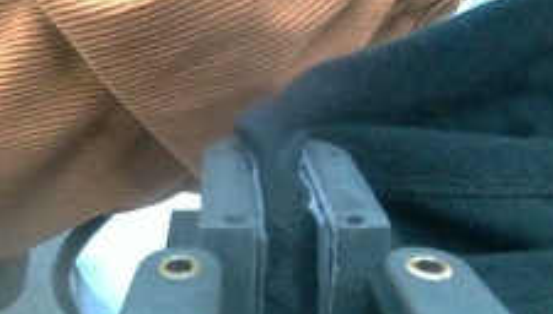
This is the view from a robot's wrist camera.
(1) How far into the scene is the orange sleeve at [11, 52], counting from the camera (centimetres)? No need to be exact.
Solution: The orange sleeve at [11, 52] sits about 13 cm away.
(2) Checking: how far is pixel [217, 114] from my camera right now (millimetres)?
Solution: Estimated at 152 mm.
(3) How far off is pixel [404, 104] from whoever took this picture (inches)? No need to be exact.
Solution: It's about 5 in away.
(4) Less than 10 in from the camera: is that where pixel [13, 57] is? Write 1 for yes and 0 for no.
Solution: 1
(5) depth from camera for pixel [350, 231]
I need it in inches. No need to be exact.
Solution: Roughly 3 in from the viewpoint.
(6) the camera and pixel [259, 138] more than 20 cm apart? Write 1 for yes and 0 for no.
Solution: 0
